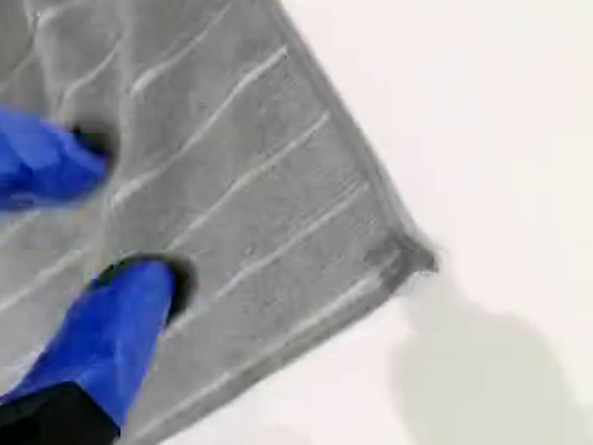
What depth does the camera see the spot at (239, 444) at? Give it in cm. Somewhere near 27.1cm.
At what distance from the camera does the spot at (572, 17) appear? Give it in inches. About 8.1in from the camera.
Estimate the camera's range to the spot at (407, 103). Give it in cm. I'd estimate 23.0cm.
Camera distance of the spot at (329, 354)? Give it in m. Looks like 0.249m.
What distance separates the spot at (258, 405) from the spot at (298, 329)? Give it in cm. Estimated: 3.6cm.
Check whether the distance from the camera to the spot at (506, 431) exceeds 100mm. Yep.
